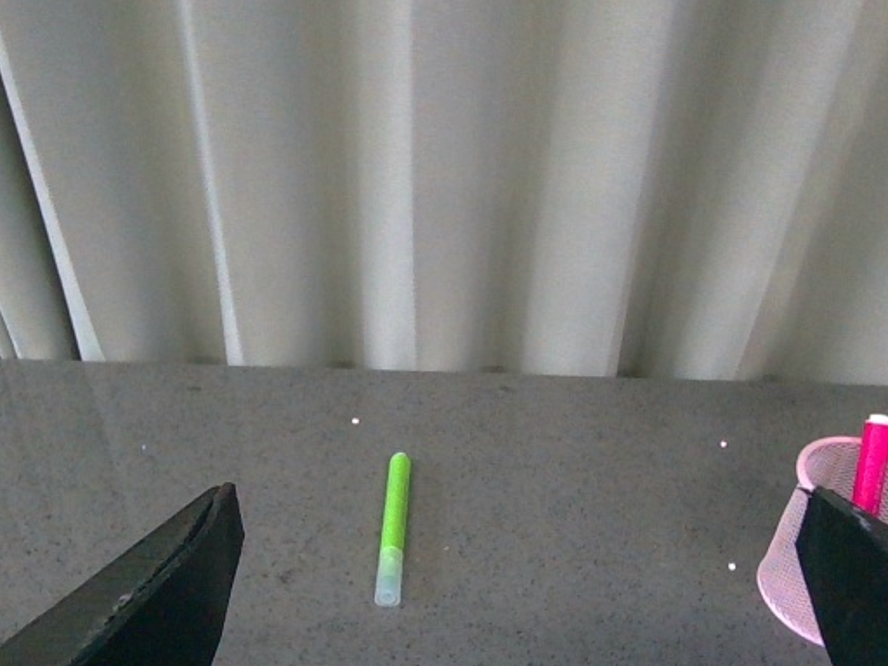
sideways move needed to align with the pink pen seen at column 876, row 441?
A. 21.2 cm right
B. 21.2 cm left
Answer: A.
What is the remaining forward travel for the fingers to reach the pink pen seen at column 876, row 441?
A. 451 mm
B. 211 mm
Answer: B.
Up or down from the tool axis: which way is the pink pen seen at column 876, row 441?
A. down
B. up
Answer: A.
